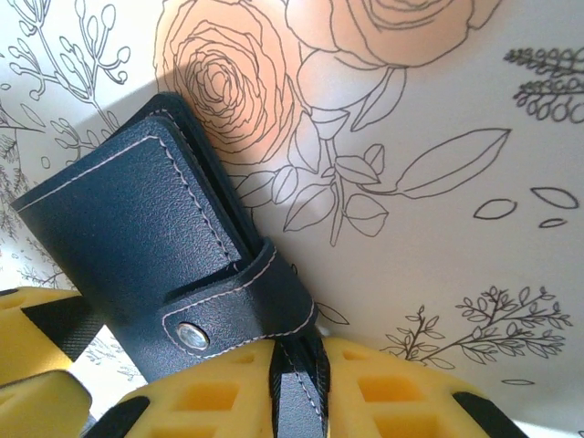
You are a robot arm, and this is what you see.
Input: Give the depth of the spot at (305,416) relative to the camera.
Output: Around 100 mm.
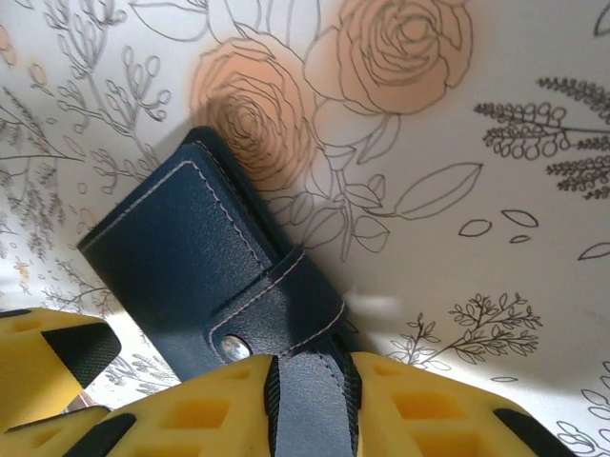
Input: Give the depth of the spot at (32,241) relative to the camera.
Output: Around 187 mm.
